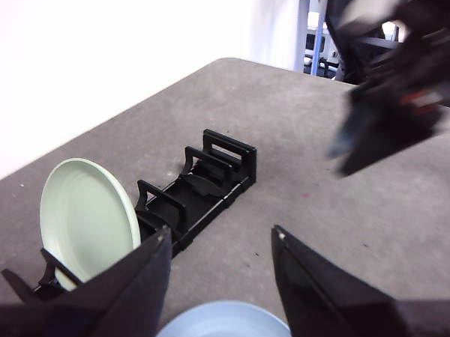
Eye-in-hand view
Is the gripper going to be short of the green plate at (85,217) even after moving 58 centimetres in the direction it points?
(a) No
(b) Yes
Answer: (a)
Give the along-axis distance from the fingertip plane to the blue plate at (227,329).
(a) 22 centimetres
(b) 35 centimetres
Answer: (a)
Where does the green plate at (85,217) sit, left or right, with respect to the gripper?
(a) left
(b) right
Answer: (a)
How far must the end effector travel sideways and vertically to aim directly at the blue plate at (227,329)?
(a) 1 centimetre to the right, 27 centimetres down
(b) 1 centimetre to the right, 27 centimetres up
Answer: (a)
